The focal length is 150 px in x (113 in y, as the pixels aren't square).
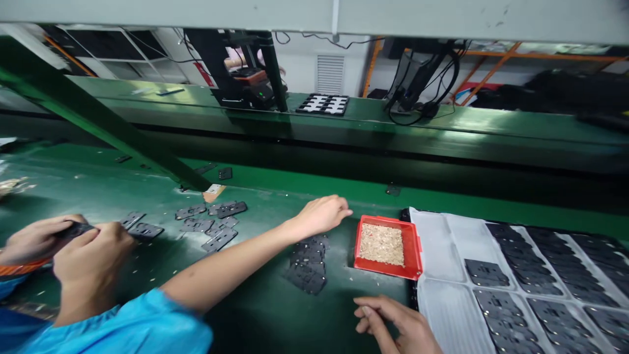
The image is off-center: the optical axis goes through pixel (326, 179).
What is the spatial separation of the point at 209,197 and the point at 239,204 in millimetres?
111

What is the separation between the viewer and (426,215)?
0.403 m

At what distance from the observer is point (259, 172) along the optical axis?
0.539 meters

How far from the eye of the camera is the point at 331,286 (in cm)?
30.7

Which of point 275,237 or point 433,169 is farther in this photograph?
point 433,169

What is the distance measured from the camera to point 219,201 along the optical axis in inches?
17.63

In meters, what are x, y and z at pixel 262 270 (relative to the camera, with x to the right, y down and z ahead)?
(-0.136, 0.259, 0.327)

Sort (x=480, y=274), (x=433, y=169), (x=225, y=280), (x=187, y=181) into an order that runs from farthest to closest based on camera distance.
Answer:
(x=433, y=169) → (x=187, y=181) → (x=480, y=274) → (x=225, y=280)

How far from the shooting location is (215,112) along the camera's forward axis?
94.1 cm

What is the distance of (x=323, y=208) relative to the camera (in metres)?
0.281

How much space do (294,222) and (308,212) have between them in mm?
34

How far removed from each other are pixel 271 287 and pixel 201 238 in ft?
0.745

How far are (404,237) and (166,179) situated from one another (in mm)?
761

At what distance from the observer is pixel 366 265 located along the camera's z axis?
328 millimetres

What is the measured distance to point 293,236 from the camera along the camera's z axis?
0.814ft

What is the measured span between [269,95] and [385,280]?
1140 mm

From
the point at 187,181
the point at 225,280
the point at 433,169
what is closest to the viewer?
the point at 225,280

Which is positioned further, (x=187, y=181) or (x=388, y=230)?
(x=187, y=181)

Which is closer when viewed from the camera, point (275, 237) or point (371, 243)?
point (275, 237)

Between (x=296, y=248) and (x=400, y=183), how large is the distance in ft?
1.342

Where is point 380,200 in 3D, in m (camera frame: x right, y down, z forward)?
(0.165, 0.087, 0.465)

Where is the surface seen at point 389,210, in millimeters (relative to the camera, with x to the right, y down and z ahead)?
(181, 119, 434)

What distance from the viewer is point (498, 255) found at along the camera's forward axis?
348 millimetres
